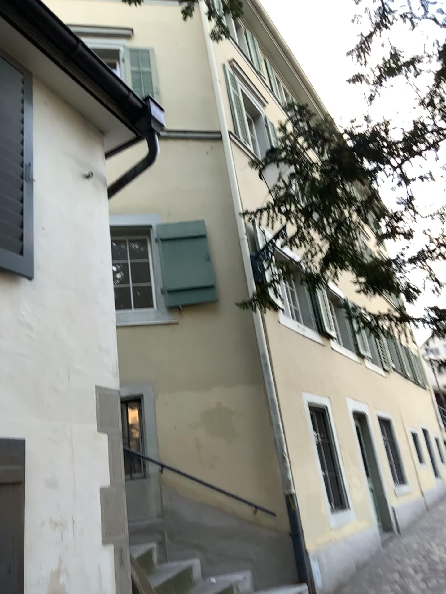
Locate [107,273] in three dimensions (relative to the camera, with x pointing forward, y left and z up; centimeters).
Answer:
(370, 87, 16)

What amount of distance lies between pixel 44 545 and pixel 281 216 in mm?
2215

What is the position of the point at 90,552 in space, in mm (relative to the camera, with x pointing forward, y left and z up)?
(2779, 745, -1437)

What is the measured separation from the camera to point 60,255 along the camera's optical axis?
3.34m

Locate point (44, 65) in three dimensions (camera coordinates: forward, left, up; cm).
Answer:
(359, 130, 167)

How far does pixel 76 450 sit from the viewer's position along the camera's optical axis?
9.57ft

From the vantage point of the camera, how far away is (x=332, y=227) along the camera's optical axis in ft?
10.2

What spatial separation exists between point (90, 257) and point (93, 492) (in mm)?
1602

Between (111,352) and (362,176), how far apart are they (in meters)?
2.04

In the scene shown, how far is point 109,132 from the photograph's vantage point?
4266 millimetres

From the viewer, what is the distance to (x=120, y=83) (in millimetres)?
4035

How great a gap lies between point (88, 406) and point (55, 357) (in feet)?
1.24

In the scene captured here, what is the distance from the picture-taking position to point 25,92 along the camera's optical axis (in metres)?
3.42

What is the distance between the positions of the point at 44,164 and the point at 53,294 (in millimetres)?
975

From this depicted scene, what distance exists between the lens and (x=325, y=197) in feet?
10.1

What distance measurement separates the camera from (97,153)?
4160 millimetres

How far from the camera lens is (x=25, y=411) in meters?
2.68
